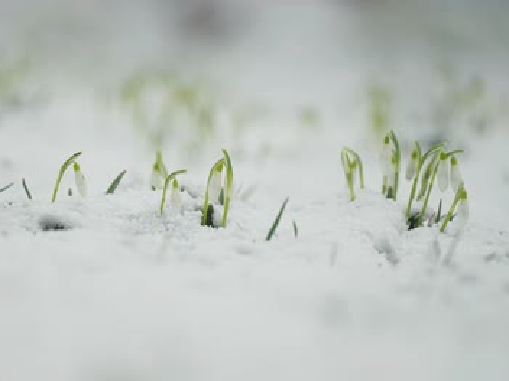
How far does the green plant emerging from snow at column 219, row 189 extend at its longest in cm?
Around 6.6 cm long.
What distance separates the green plant emerging from snow at column 219, row 189 from the camera in cm?
Maybe 64.3 cm.
Find the true width of the green plant emerging from snow at column 219, row 189. Answer in cm.
It's about 2.3 cm across.
